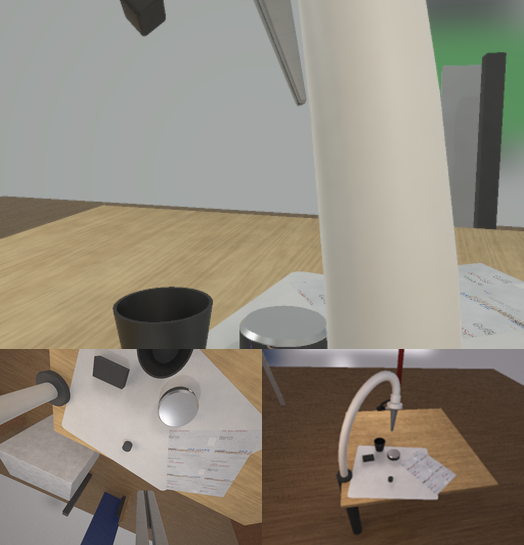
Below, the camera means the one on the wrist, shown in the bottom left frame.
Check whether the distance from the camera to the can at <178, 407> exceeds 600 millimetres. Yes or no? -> no
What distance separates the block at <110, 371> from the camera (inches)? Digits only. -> 9.9
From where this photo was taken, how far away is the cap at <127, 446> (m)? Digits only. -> 0.380
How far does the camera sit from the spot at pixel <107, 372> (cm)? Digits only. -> 25.3
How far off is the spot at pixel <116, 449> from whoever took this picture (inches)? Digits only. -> 17.1
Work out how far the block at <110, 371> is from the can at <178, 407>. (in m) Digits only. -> 0.162
